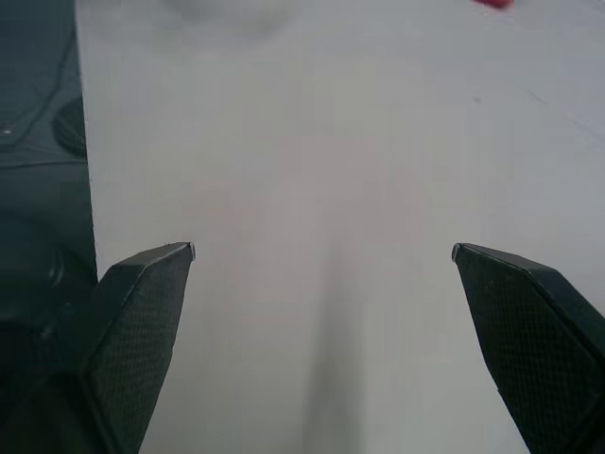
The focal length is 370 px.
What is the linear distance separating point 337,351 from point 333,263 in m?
0.044

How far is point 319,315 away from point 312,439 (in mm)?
50

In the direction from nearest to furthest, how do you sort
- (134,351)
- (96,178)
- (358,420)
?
1. (134,351)
2. (358,420)
3. (96,178)

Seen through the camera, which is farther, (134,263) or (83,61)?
(83,61)

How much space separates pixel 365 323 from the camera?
0.168m

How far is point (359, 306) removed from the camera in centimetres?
17.3

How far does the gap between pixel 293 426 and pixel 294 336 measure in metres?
0.035

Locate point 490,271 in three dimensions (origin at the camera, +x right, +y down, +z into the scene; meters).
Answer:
(0.043, 0.010, 0.084)

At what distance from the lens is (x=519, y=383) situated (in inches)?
2.79

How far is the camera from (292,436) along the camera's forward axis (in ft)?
0.441

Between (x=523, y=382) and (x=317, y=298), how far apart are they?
0.110 meters

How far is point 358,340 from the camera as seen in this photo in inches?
6.43

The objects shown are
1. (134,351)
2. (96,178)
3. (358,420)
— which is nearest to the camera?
(134,351)

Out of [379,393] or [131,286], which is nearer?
[131,286]

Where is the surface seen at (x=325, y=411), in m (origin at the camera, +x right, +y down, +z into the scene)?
(0.011, 0.072, 0.143)

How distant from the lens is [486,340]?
83mm

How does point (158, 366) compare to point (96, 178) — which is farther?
point (96, 178)

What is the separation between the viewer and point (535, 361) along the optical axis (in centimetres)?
6.7

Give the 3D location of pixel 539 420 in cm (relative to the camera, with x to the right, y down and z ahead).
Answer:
(4.3, 3.4, 6.5)

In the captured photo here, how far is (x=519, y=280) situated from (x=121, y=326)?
7.4cm

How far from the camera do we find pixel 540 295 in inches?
2.63

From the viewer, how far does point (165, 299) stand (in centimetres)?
8.0
